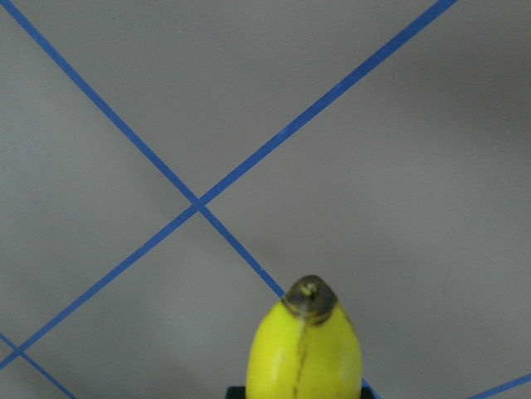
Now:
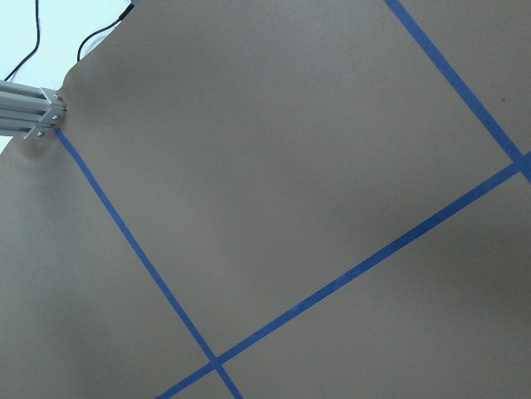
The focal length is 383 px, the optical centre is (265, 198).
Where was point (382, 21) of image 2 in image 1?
out of view
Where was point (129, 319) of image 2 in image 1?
[89, 171]
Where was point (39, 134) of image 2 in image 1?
out of view
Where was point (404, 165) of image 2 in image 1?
out of view
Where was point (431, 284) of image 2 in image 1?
[437, 83]
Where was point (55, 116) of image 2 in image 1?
out of view
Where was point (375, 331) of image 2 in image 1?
[373, 145]
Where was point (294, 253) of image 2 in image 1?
[278, 65]
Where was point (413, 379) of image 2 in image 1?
[412, 190]
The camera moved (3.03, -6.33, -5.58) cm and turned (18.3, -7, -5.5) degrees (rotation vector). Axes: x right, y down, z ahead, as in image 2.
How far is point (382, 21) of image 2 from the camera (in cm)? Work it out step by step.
Match in image 1: out of view, so can't triangulate
Depth by eye ≈ 38.0 cm
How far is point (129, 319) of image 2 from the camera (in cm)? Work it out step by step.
Match in image 1: (89, 171)
Lens distortion: small
Corrected for the turn = (89, 171) rotated by (-18.3, 7, 5.5) degrees = (137, 279)
Disparity in y = 279 − 319 = -40 px
Pixels from centre = 279 − 198 = 81 px
Depth = (focal length × move down − pixels from centre × move ahead) / disparity = (383 × (-6.33) − 81 × (-5.58)) / (-40) = (-2424.39 − (-451.98)) / (-40) = -1972.41 / (-40) = 49.3 cm
